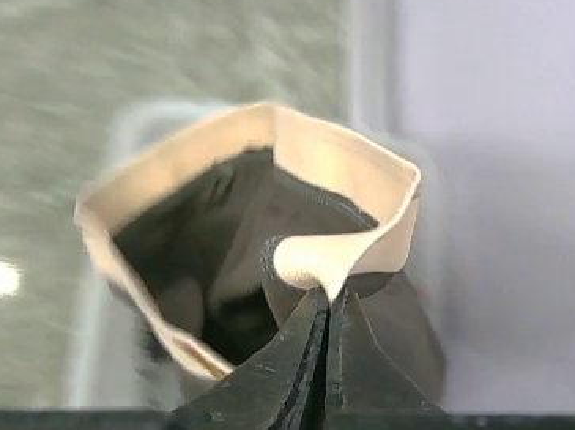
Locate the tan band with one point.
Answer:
(337, 191)

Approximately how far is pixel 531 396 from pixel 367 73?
15.55 inches

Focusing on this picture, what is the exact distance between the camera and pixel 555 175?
353 mm

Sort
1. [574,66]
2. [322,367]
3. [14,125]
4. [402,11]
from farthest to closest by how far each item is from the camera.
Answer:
[402,11] > [14,125] > [574,66] > [322,367]

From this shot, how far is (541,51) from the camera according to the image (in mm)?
373

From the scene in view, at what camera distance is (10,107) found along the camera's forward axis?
0.574 metres

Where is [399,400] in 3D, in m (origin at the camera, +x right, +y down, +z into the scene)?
(0.015, 0.025, 0.080)

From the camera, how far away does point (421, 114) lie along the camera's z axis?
563 millimetres

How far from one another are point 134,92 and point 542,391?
0.440 m

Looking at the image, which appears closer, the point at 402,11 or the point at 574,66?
the point at 574,66

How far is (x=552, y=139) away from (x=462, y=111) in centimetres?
12.8

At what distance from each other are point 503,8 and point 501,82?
0.052 m

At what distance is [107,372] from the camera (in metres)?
0.475

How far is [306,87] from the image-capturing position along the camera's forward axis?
629 mm

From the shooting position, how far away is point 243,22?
2.077ft

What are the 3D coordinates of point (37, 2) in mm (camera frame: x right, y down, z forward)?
(-230, -197, 601)

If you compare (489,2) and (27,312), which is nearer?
(489,2)

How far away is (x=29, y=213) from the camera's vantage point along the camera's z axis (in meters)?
0.556
